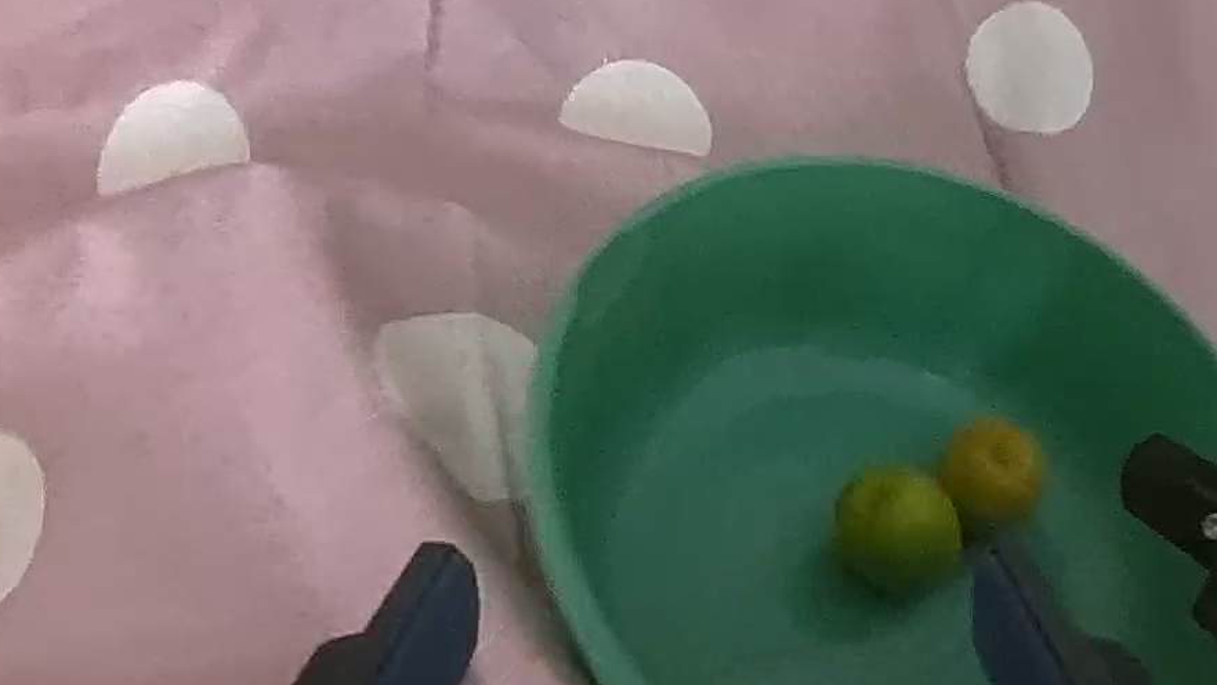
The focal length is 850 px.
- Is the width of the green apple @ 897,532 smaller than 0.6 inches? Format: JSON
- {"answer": false}
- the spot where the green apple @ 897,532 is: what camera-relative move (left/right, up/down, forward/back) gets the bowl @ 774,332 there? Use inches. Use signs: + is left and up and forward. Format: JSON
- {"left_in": -1.2, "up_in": -2.2, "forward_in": -2.1}
